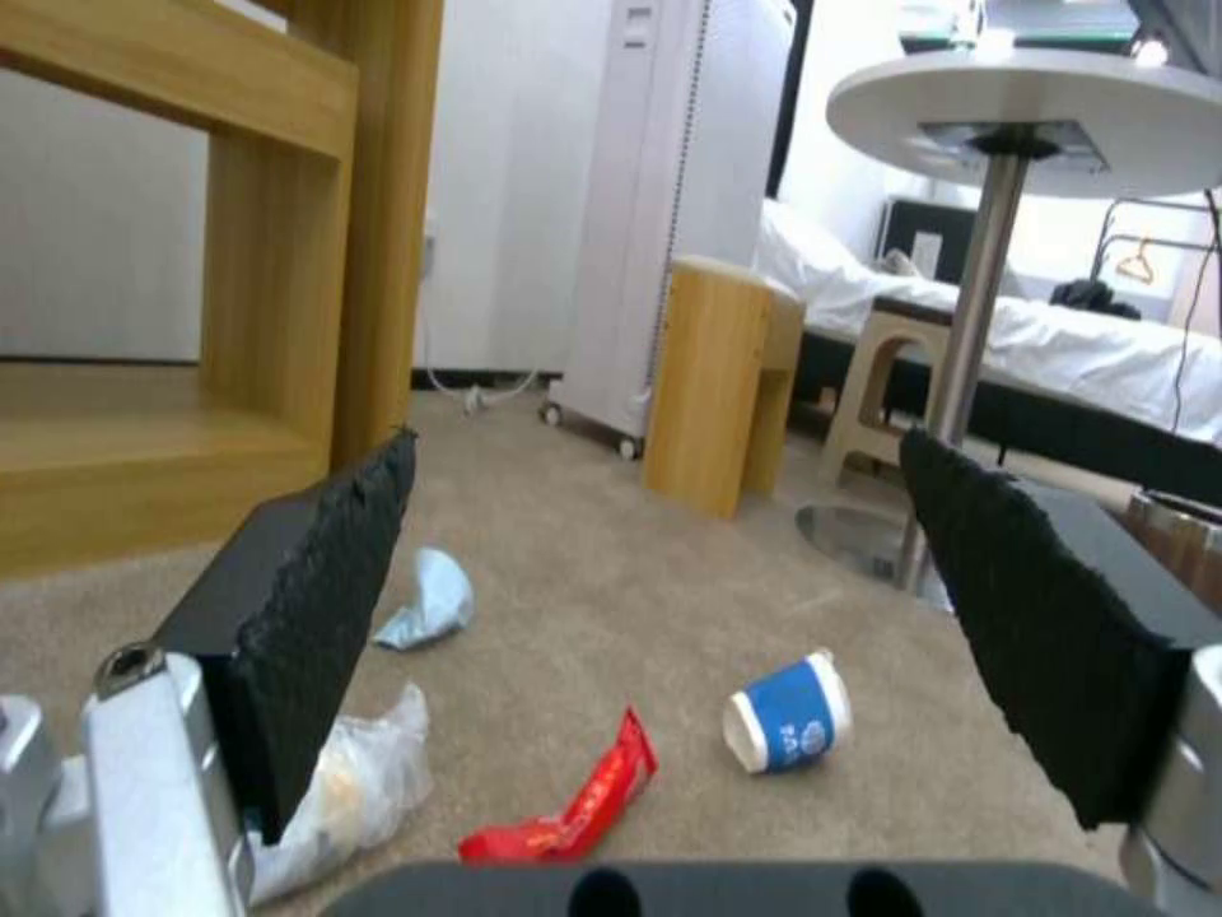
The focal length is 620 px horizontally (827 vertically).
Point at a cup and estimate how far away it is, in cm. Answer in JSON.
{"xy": [788, 715], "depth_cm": 64.5}
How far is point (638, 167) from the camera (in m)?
1.628
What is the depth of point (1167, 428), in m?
2.052
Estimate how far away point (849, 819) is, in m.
0.617
